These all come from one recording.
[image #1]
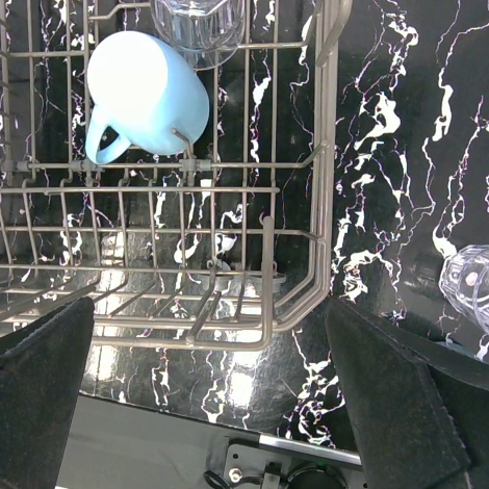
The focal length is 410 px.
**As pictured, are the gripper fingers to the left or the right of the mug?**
right

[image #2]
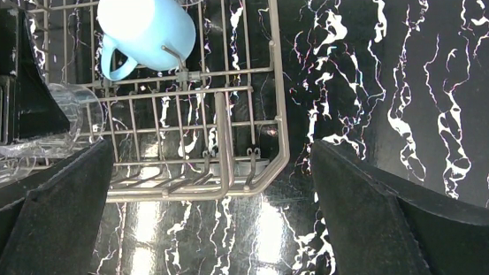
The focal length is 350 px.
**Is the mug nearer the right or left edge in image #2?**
left

